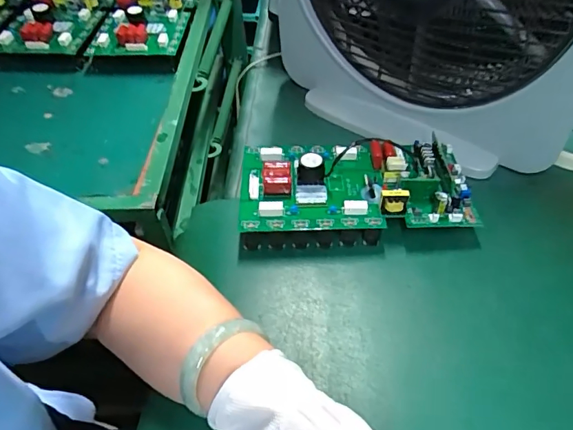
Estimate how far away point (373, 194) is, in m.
0.437
